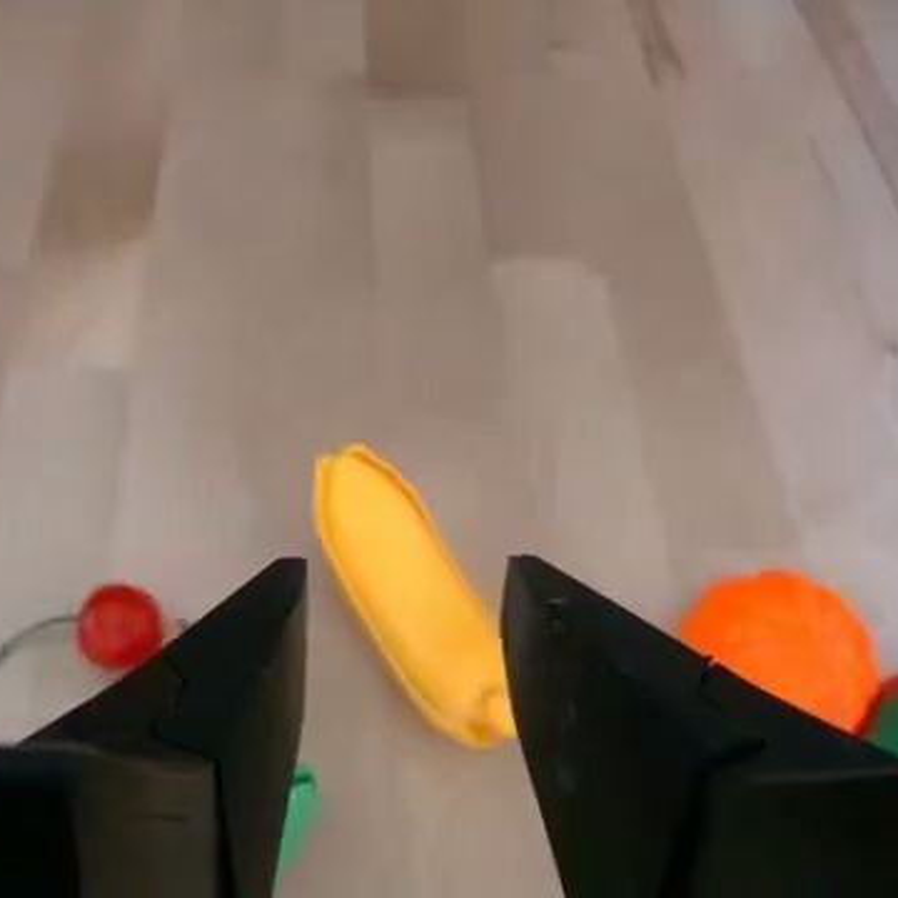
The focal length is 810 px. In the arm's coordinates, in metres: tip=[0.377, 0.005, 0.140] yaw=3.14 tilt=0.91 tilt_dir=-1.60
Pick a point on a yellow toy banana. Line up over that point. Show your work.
Yellow toy banana: at (417, 607)
Where the gripper would land: (351, 790)
Error right in the image ≈ 0.017 m
Error up in the image ≈ 0.043 m
Image right, in the arm's axes = (cos(yaw), sin(yaw)) = (cos(3.14), sin(3.14)) = (-1.000, 0.002)
Image up, in the arm's axes = (-sin(yaw), cos(yaw)) = (-0.002, -1.000)
Move = error right * image right + error up * image up = 0.017 * (-1.000, 0.002) + 0.043 * (-0.002, -1.000) = (-0.017, -0.043) m
New position = tip + move = (0.377, 0.005) + (-0.017, -0.043) = (0.360, -0.038) m
Length of the move = sqrt((-0.017)^2 + (-0.043)^2) = 0.046 m
Lined up to begin with (within 0.02 m)? 0.046 >= 0.02, so no
